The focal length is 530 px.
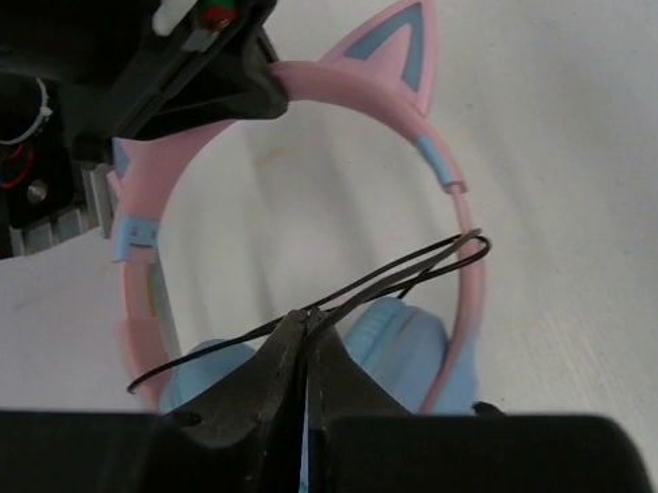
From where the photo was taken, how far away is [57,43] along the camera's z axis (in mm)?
148

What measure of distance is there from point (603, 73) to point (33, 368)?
45.8cm

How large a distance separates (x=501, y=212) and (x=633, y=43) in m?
0.13

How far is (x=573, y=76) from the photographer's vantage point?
333mm

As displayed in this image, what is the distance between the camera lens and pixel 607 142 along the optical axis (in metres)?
0.32

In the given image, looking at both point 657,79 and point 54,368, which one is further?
point 54,368

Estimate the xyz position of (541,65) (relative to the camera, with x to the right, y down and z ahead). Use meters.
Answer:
(0.136, -0.116, 0.341)

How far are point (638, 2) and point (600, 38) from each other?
0.03m

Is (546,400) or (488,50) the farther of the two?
(488,50)

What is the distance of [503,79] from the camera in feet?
1.14

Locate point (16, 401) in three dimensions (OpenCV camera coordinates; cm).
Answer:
(-24.4, 12.2, 40.8)

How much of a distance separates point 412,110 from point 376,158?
0.14 m

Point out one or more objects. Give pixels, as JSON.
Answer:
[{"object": "ear cups", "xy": [392, 343]}, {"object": "thin black cable", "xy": [412, 270]}]

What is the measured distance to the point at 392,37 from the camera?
0.22 metres

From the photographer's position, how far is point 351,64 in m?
0.23

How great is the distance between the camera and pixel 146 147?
0.786ft

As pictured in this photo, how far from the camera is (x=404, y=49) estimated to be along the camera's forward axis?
22.0 centimetres

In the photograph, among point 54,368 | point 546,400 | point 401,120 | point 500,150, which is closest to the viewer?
point 401,120
